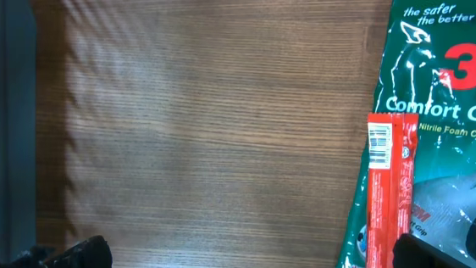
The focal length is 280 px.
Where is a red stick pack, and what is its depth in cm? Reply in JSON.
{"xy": [391, 126], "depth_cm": 19.1}
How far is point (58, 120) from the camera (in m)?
0.233
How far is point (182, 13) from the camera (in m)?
0.218
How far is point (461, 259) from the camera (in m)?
0.184
